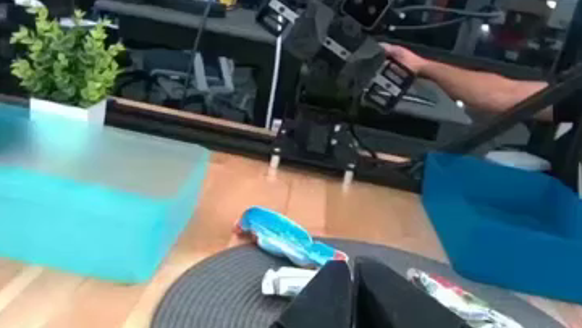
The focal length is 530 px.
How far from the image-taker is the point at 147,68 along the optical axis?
1.15 meters

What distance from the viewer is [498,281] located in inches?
20.65

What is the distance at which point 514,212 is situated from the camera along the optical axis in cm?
75.1

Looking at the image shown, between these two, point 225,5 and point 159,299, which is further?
point 225,5

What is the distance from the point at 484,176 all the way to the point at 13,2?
2050 mm

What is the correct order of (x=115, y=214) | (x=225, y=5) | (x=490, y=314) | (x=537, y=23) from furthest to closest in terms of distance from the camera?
1. (x=537, y=23)
2. (x=225, y=5)
3. (x=490, y=314)
4. (x=115, y=214)

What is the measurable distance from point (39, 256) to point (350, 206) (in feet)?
1.23

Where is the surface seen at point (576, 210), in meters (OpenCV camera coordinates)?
(0.359, 0.059, 0.656)

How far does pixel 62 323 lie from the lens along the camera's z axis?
1.143ft

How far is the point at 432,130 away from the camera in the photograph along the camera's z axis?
1059 millimetres

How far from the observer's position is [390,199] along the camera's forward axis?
2.358ft

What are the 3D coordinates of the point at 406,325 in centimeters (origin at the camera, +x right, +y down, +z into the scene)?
(1.6, 2.3, 7.2)

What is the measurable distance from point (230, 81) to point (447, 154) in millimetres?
566

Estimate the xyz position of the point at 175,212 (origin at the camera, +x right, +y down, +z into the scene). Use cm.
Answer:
(-9.9, 4.2, 44.5)

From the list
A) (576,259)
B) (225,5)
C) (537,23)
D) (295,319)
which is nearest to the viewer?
(295,319)

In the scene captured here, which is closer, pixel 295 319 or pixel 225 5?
pixel 295 319

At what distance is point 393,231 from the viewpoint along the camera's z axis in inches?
24.23

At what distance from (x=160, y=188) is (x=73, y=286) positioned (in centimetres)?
18.6

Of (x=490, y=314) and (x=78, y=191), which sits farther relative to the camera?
(x=78, y=191)

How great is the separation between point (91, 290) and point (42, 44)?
0.32 m

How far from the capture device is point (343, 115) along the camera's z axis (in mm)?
755

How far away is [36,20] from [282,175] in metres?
0.36

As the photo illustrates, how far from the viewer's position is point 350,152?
2.586 feet
